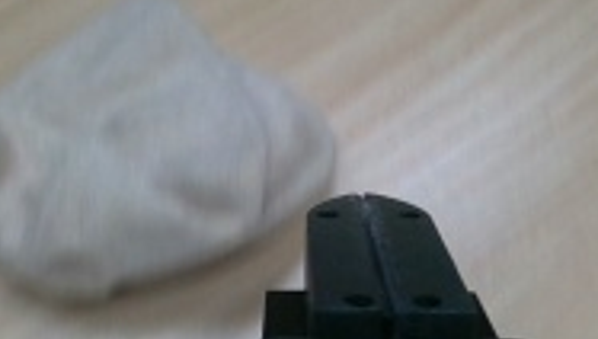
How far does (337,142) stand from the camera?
185 millimetres

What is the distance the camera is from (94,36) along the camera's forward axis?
18.4cm

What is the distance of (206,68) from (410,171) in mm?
58

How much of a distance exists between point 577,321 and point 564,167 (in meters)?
0.043

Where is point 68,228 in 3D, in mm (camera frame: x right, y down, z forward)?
(-49, 13, 146)

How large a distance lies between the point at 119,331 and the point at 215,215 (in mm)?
37

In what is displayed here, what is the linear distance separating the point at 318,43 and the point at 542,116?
67mm

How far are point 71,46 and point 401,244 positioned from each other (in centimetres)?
12.6

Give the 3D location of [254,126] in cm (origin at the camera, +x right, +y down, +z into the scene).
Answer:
(-1.0, -1.0, 15.8)

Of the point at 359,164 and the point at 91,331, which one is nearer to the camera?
the point at 91,331

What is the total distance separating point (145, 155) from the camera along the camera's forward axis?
155mm

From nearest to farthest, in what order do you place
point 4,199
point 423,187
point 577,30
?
point 4,199 < point 423,187 < point 577,30

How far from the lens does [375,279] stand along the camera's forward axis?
83mm

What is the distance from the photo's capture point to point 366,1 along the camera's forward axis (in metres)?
0.218

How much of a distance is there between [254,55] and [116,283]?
86 mm

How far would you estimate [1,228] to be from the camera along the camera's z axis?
0.151 meters

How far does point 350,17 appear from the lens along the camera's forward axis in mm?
214

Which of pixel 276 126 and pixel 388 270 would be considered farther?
pixel 276 126

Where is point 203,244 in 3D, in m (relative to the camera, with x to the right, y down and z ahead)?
(-0.020, 0.016, 0.144)

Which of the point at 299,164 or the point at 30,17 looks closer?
the point at 299,164

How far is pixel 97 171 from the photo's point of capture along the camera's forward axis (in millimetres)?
154

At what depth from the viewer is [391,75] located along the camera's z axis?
19.9 centimetres

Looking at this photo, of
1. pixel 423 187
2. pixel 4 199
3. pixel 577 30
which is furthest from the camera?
pixel 577 30
